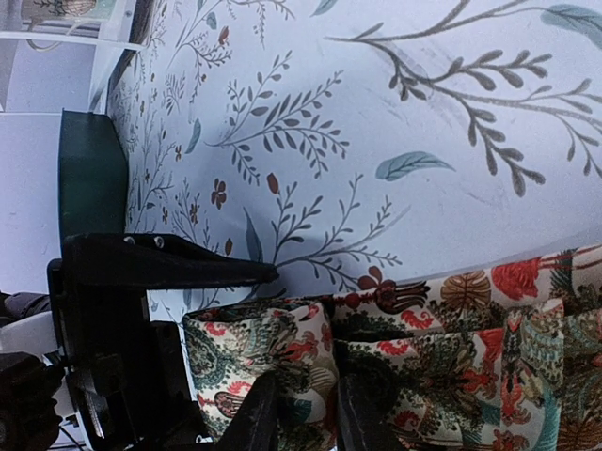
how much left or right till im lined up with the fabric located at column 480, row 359 0.040 m to the right
